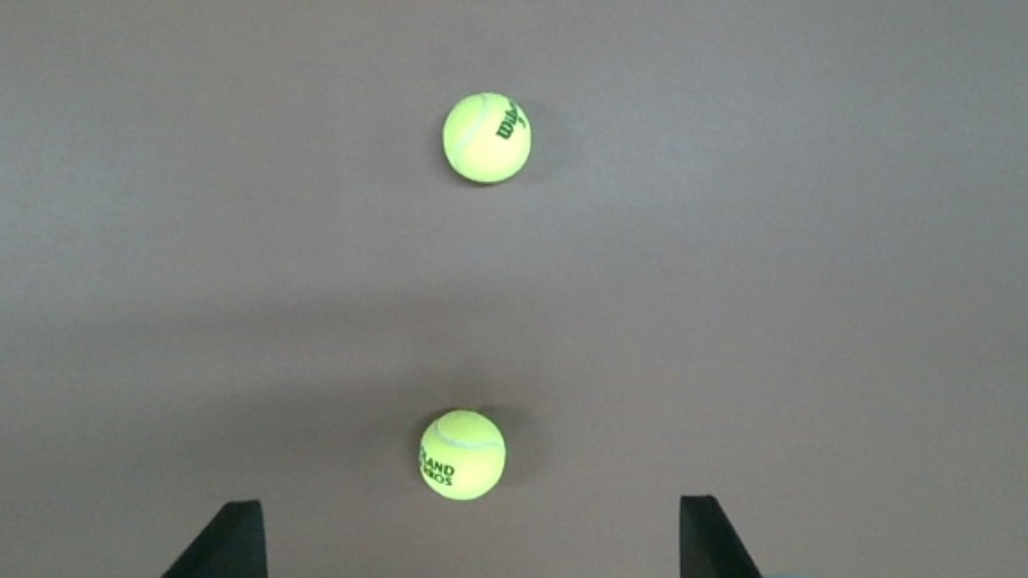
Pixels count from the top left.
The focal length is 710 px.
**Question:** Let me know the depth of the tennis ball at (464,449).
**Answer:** 530 millimeters

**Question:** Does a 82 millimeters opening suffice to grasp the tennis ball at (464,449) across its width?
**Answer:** Yes

